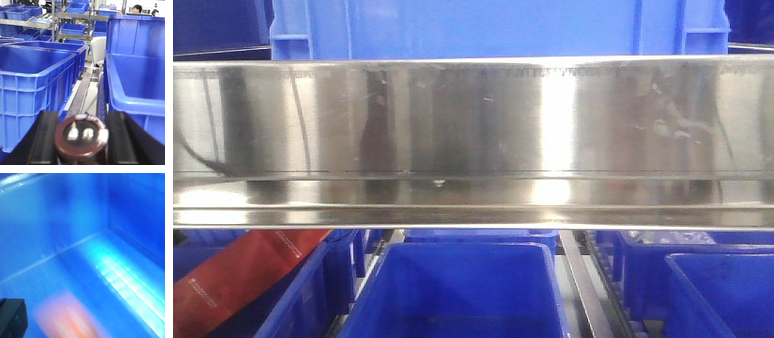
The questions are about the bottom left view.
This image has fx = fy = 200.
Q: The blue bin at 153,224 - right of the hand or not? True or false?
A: true
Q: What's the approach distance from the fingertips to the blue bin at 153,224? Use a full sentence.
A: In the gripper's forward direction, the gap from the tips to the blue bin at 153,224 measures 24.4 centimetres.
